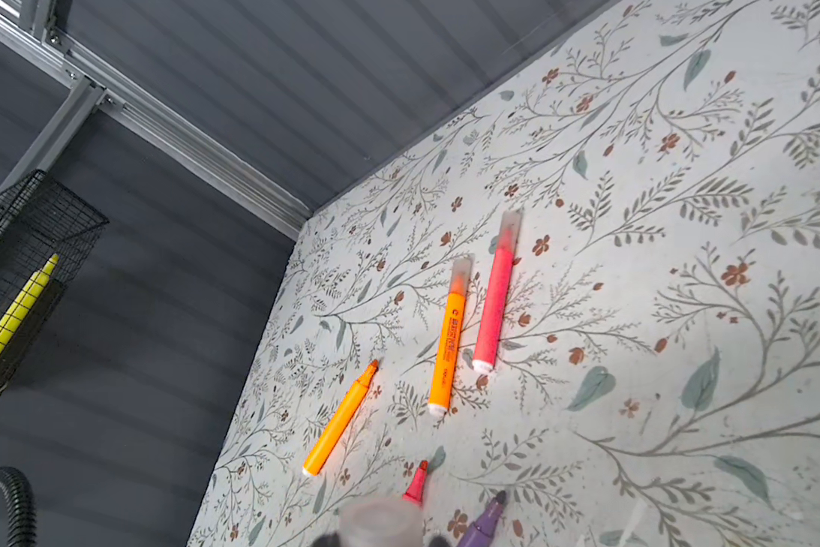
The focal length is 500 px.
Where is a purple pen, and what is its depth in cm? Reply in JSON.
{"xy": [479, 534], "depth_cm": 30.2}
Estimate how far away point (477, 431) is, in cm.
35.7
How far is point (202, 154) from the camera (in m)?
0.833
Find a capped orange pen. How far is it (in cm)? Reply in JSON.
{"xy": [449, 347], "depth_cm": 40.9}
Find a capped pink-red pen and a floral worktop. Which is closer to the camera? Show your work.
Capped pink-red pen: at (495, 299), depth ≈ 39.0 cm
Floral worktop: at (782, 307), depth ≈ 24.4 cm
Comparison: 24.4 < 39.0
Closer to the camera: floral worktop
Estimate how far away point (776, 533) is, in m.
0.207
